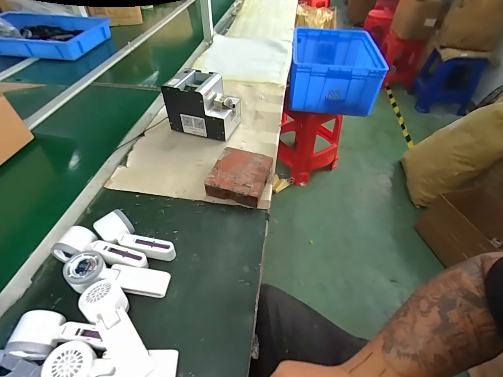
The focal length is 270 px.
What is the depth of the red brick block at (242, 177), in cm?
65.5
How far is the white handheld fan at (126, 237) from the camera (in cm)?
51.5
